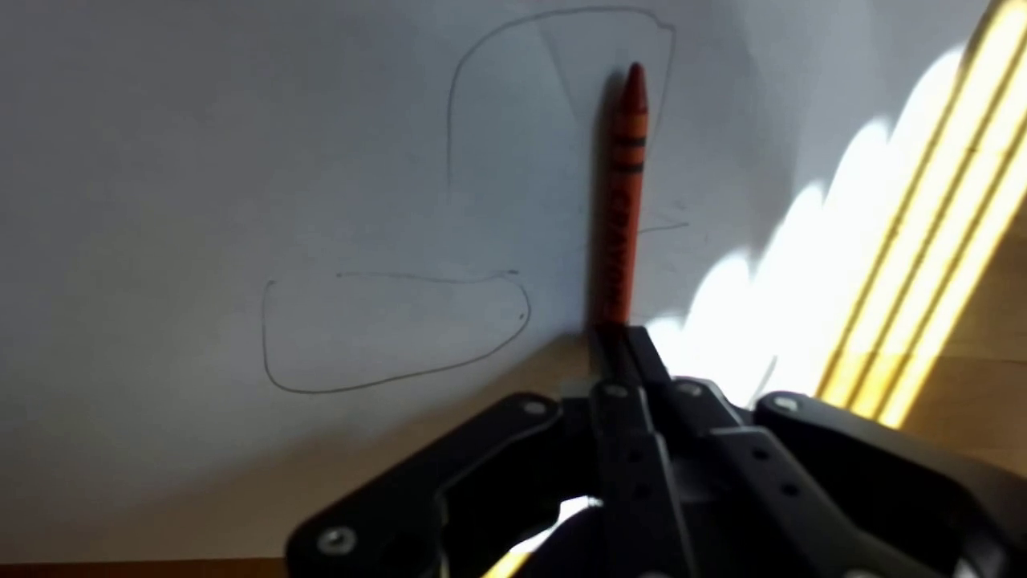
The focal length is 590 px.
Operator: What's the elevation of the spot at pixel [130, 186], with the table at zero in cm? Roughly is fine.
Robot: 0
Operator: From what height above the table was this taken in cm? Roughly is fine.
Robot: 14
